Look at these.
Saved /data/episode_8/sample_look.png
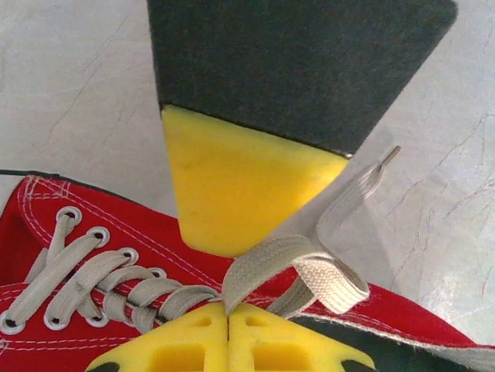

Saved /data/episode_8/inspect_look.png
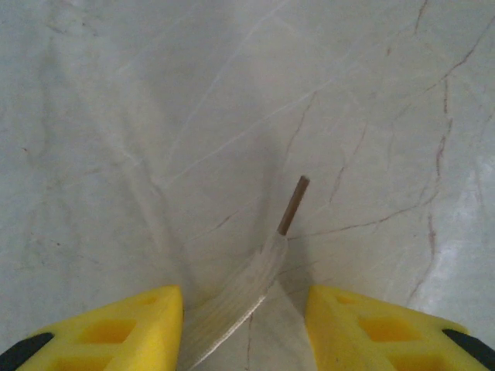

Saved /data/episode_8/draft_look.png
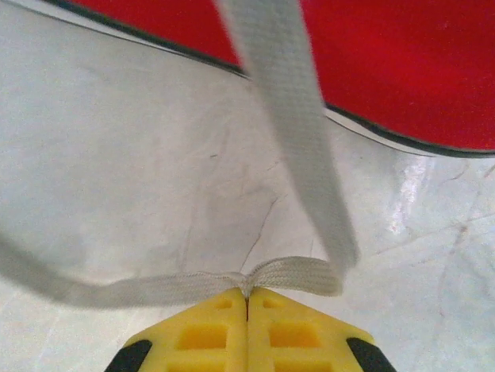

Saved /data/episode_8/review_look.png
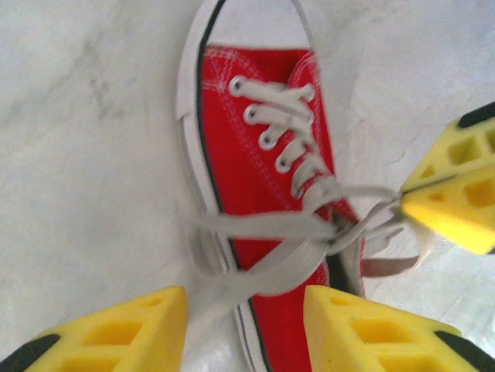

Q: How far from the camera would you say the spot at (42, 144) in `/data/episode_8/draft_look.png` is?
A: About 10.8 cm
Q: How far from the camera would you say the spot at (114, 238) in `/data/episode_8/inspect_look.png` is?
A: About 9.8 cm
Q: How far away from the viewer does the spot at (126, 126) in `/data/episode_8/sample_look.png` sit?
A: About 20.7 cm
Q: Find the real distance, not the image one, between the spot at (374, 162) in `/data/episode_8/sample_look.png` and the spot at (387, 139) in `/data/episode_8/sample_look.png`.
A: About 1.9 cm
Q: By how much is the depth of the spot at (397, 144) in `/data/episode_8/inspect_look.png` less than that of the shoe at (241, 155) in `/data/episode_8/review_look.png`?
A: 7.4 cm
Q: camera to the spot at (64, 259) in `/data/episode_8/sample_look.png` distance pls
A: About 13.2 cm
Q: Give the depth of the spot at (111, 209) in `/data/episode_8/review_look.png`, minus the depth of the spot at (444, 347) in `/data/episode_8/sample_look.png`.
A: 4.3 cm
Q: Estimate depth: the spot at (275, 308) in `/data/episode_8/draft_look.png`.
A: About 7.7 cm
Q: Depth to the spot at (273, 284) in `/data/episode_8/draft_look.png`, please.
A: About 11.7 cm
